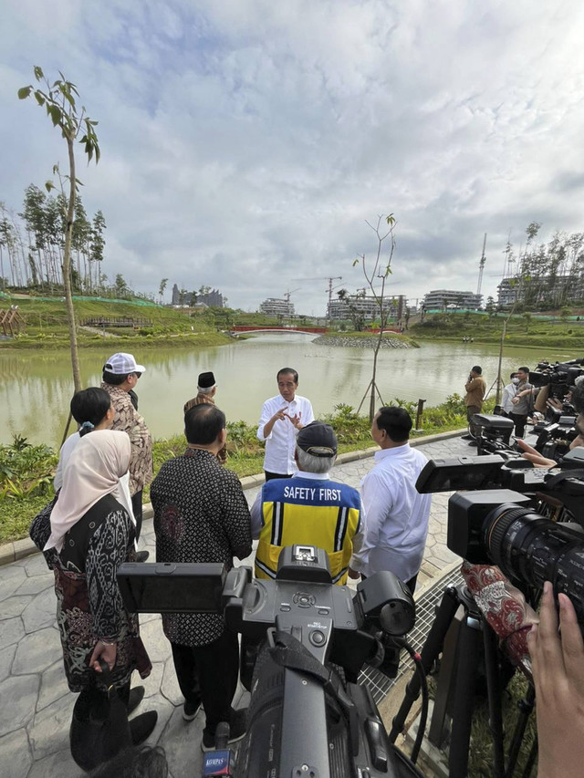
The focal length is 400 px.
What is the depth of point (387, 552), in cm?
261.7
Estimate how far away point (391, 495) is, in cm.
249.3
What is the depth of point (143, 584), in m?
1.30
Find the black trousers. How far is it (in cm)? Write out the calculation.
Location: (209, 676)
Endpoints: (206, 645), (213, 734)
Size in the image = √((213 - 206)² + (734 - 645)²) = 89 px
Real size ≈ 49.0 cm
Depth = focal length × real size / size in the image = 400 × 49.0 / 89 = 220.2 cm
